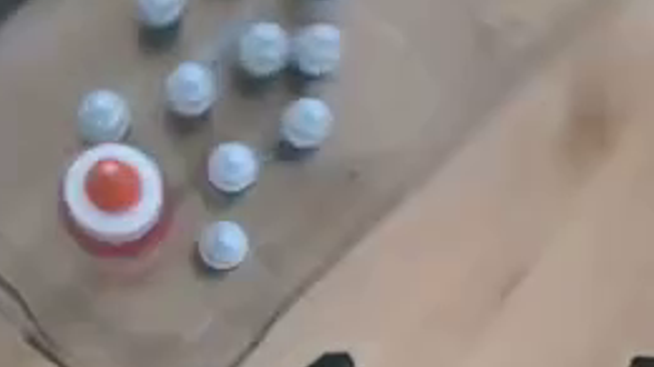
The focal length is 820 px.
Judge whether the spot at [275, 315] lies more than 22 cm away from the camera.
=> Yes.
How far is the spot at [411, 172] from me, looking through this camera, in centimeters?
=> Roughly 36.8 cm.
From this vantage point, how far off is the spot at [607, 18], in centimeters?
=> It's 40.6 cm away.
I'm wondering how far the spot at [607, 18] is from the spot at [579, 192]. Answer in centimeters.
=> It's about 9.1 cm.
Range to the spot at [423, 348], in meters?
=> The depth is 0.352 m.
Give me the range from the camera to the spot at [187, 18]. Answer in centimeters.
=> I'd estimate 36.1 cm.
